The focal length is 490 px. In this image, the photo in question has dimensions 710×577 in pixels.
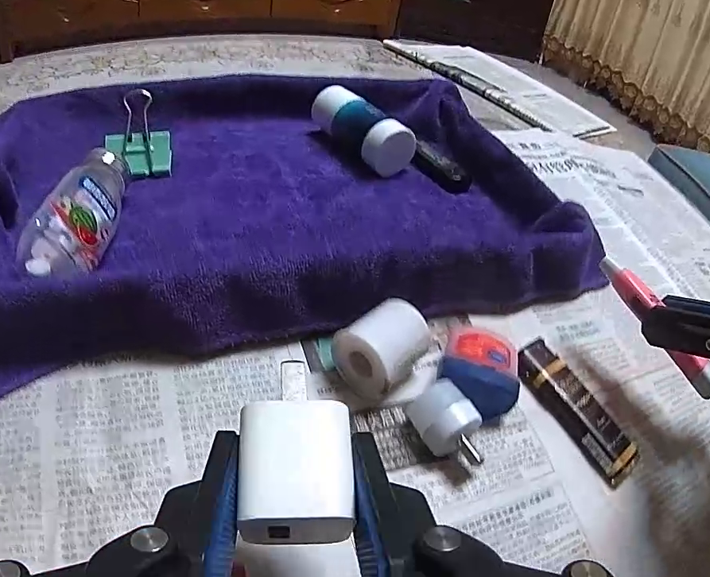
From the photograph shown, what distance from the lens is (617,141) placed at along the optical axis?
54.9 centimetres

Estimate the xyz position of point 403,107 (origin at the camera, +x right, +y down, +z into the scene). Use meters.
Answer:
(0.043, -0.150, 0.387)

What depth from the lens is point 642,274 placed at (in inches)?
12.76

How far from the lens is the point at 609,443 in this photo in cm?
19.3

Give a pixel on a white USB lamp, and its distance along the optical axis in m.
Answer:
(444,416), 0.175 m

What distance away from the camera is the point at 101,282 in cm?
16.4

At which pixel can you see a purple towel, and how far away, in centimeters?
(261, 238), 25.0 centimeters

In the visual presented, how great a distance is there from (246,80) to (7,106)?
0.757 ft

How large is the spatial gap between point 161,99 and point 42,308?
212mm

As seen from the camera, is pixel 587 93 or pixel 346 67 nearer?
pixel 346 67

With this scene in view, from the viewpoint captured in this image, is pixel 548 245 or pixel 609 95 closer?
pixel 548 245

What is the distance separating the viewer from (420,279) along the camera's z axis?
0.219m

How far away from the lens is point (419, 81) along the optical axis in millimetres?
385

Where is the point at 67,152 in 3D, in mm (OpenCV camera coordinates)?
(-185, -93, 273)

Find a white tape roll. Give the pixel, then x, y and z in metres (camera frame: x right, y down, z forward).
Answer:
(380, 344), at (0.010, 0.021, 0.183)

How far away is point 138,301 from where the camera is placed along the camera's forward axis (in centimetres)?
17.0

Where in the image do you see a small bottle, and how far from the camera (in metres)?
(74, 223), 0.192 metres

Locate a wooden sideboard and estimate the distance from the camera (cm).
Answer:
(188,1), 168.9 cm

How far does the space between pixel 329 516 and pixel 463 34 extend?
2.772 meters

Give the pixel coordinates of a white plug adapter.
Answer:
[295,470]

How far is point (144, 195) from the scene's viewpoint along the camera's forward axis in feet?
0.852

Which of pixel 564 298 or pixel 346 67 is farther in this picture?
pixel 346 67

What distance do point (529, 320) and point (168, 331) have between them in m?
0.183
